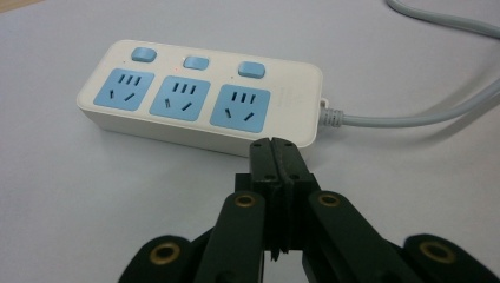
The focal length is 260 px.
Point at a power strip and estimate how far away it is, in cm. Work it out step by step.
Location: (209, 99)
Endpoints: (86, 83), (317, 115)
Size in pixels = sqrt((317 - 86)^2 + (115 - 83)^2) = 233 px
True size ≈ 16.5 cm
Distance = focal length * true size / size in pixels = 260 * 16.5 / 233 = 18.4 cm
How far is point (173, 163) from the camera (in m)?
0.184
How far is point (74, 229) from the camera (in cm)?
16.4
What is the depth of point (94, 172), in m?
0.182
